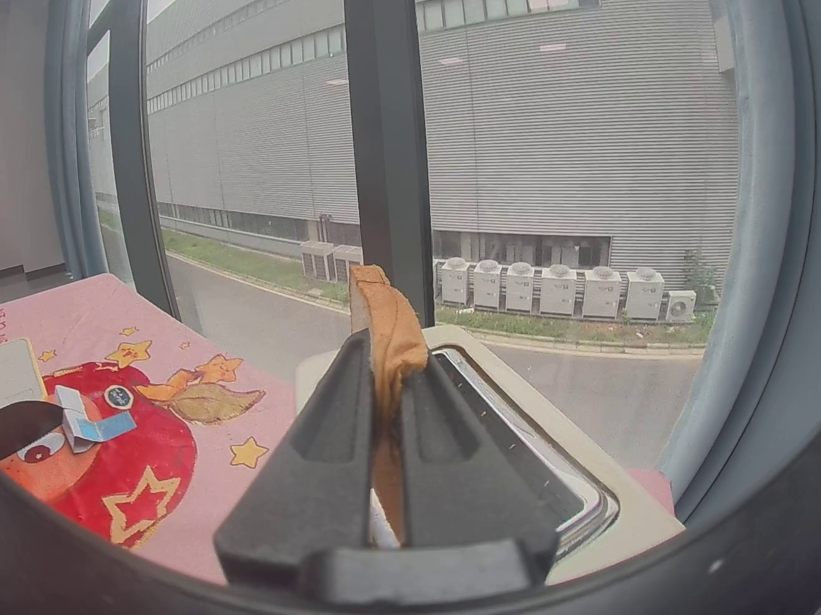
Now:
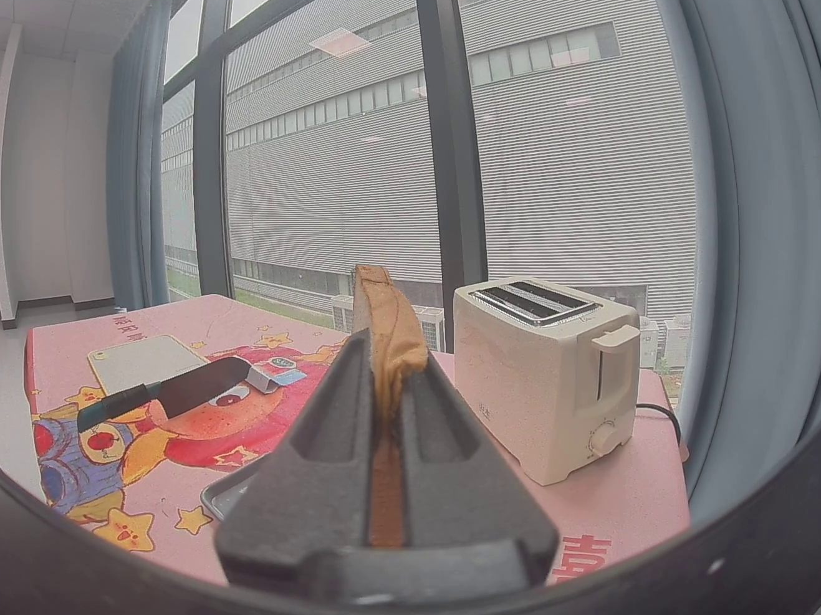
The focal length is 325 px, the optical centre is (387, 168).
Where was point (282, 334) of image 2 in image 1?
[145, 343]
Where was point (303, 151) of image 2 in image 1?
[216, 91]
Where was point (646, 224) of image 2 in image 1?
[660, 203]
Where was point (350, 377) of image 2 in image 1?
on the gripper
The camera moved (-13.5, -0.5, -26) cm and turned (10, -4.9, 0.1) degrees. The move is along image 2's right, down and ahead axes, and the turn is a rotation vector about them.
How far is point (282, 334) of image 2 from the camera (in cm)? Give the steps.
Match in image 1: (145, 343)
Lens distortion: too large to triangulate
Estimated depth ≈ 65.8 cm
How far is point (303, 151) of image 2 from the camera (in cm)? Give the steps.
Match in image 1: (216, 91)
Lens distortion: too large to triangulate
Estimated depth ≈ 134.5 cm
